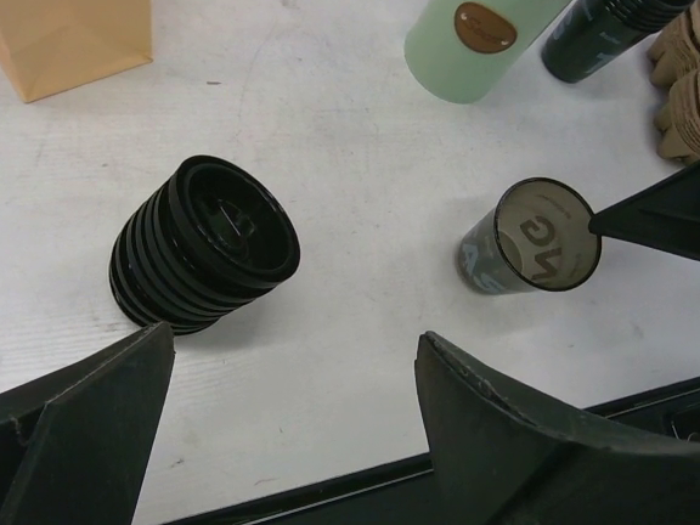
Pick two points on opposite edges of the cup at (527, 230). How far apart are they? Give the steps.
Real size ~ 8.4 cm
Edge pixels: (526, 180), (530, 291)
Size in the image = sqrt((530 - 526)**2 + (291 - 180)**2) = 111 px
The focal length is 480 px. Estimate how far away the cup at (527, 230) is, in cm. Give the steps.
Distance from the camera = focal length * real size / size in the image = 480 * 8.4 / 111 = 36.3 cm
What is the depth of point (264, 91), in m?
0.44
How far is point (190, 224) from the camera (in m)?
0.24
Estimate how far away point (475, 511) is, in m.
0.09
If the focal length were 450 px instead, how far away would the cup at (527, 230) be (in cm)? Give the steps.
Distance from the camera = focal length * real size / size in the image = 450 * 8.4 / 111 = 34.1 cm
